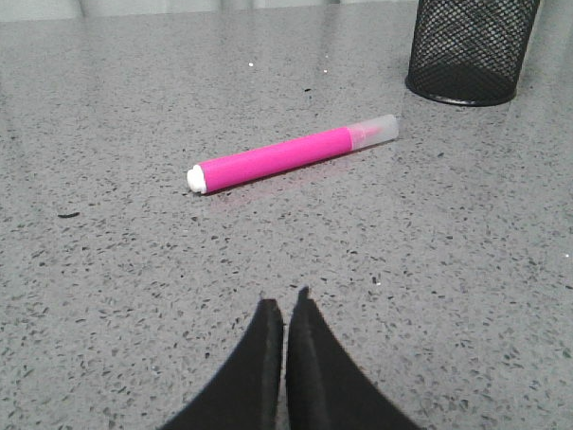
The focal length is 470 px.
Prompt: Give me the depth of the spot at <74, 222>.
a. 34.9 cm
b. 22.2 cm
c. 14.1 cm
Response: b

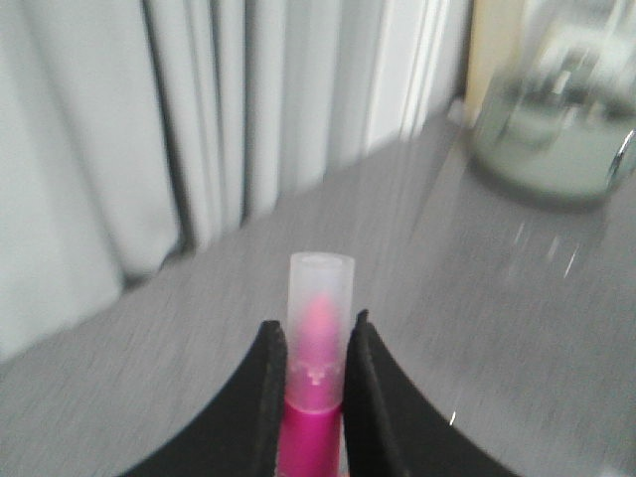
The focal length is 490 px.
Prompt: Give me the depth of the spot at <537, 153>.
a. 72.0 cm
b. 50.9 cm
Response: a

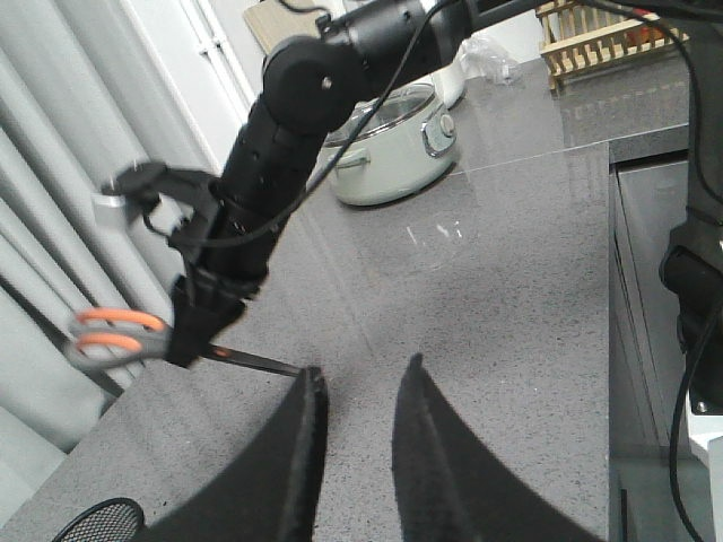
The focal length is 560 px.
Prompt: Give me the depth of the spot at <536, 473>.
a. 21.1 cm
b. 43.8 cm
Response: b

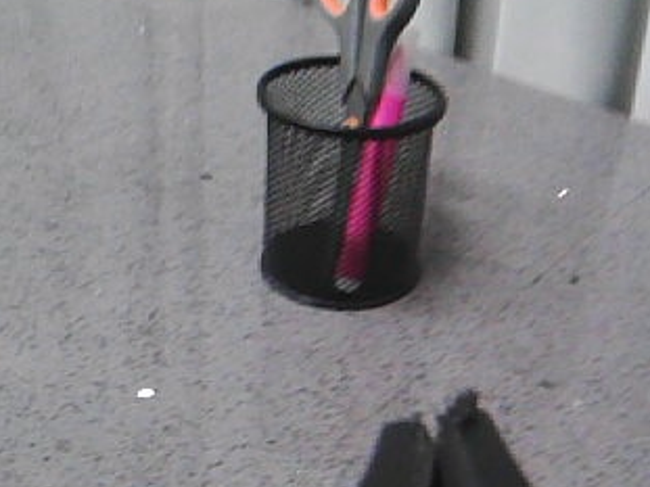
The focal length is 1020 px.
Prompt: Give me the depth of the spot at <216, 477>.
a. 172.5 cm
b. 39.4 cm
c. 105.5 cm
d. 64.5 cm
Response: b

